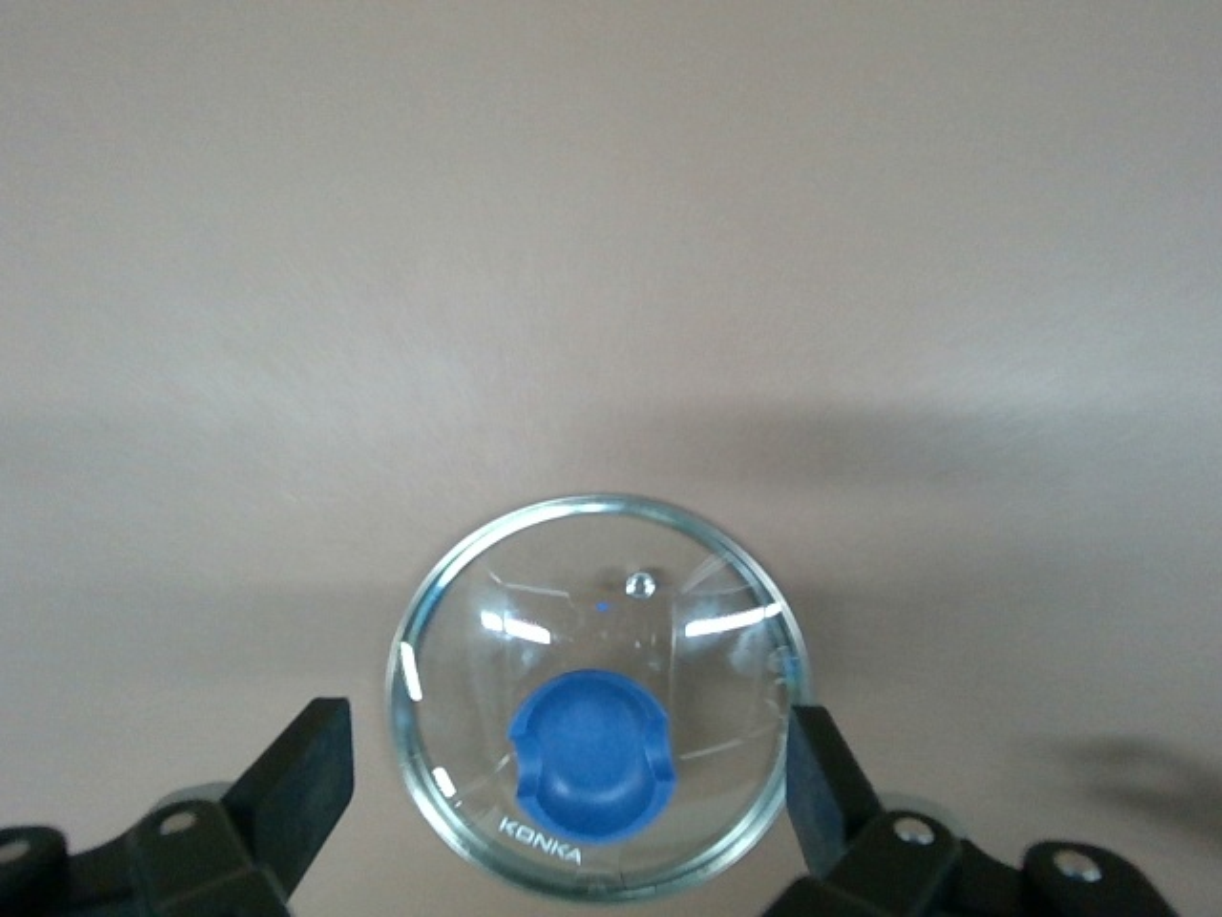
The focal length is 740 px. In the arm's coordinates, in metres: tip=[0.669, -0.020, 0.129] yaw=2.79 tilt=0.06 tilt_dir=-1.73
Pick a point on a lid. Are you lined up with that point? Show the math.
Lid: pixel (596, 682)
Spot straight below the gripper: (596, 606)
Offset right in the picture ≈ 0.002 m
Offset up in the picture ≈ -0.015 m
Picture right, in the arm's axes = (cos(yaw), sin(yaw)) = (cos(2.79), sin(2.79)) = (-0.939, 0.344)
Picture up, in the arm's axes = (-sin(yaw), cos(yaw)) = (-0.344, -0.939)
Move = offset right * picture right + offset up * picture up = 0.002 * (-0.939, 0.344) + (-0.015) * (-0.344, -0.939) = (0.003, 0.015) m
New position = tip + move = (0.669, -0.020) + (0.003, 0.015) = (0.672, -0.005) m
Length of the move = sqrt(0.003^2 + 0.015^2) = 0.015 m
Lined up (within 0.02 m)? 0.015 < 0.02, so yes
